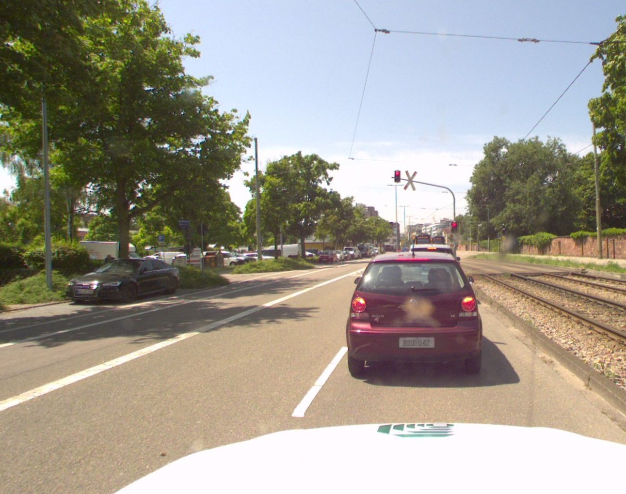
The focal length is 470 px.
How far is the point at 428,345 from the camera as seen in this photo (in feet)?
16.6

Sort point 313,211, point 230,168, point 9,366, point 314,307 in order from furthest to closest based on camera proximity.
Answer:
point 313,211 > point 230,168 > point 314,307 > point 9,366

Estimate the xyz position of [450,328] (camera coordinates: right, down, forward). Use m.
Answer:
(1.58, 0.91, 5.11)

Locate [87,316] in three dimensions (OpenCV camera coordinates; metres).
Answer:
(-5.70, 1.81, 13.89)

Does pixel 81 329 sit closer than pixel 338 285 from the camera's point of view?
Yes

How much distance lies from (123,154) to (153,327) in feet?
41.1

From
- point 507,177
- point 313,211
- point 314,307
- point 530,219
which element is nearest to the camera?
point 314,307

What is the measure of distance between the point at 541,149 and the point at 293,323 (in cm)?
6734

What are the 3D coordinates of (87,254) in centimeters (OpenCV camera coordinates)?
(-1055, 36, 2574)

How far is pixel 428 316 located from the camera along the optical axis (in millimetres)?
5135

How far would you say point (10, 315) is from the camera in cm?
1499

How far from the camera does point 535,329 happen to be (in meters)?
7.45

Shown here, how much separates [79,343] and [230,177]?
15.4 meters

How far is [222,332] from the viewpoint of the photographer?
29.8 feet

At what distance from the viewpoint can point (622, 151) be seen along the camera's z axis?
76.1ft

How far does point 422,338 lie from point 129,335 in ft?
20.5

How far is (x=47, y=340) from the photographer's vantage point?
9.73m

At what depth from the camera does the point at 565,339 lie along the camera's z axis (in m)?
6.89

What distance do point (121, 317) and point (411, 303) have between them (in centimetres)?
962

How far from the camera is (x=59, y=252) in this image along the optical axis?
955 inches

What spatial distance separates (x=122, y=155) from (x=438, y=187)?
1784 cm

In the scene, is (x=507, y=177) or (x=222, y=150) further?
(x=507, y=177)

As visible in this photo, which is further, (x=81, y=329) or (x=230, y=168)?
(x=230, y=168)
